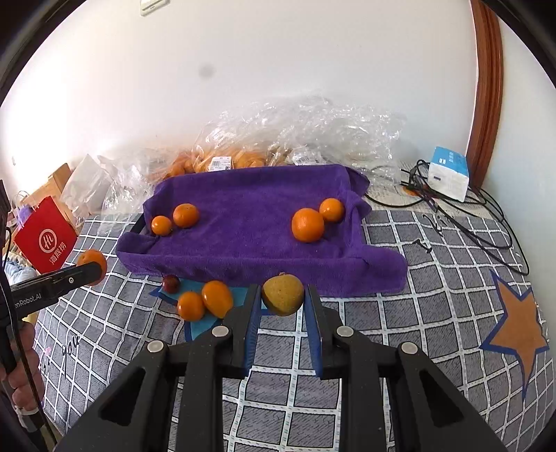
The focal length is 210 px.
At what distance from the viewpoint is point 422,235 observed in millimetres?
252

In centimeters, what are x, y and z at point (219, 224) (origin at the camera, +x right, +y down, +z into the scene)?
(-9.3, -1.9, 30.9)

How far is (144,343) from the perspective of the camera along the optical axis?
0.182 m

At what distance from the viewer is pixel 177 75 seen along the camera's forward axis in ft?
1.209

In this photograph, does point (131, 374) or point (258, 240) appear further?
point (258, 240)

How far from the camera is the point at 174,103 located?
42.1 centimetres

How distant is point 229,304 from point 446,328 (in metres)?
0.230

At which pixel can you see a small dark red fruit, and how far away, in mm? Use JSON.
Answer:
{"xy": [171, 283], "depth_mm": 227}

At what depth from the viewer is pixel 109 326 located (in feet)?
0.636

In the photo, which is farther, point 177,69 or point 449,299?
point 177,69

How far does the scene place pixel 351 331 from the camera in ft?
0.251

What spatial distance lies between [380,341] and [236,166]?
1.272ft

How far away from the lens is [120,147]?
51.0cm

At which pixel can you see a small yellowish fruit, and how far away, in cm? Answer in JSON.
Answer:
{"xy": [282, 294], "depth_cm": 10.8}

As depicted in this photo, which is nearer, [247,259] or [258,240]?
[247,259]

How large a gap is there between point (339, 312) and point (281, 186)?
233 millimetres

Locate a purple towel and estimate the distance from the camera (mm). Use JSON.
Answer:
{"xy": [250, 194], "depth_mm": 358}

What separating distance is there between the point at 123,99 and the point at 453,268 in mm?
845

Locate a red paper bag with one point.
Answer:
(45,238)

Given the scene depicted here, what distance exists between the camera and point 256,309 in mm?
101

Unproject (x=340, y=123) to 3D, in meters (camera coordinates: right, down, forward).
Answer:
(0.111, -0.216, 0.357)
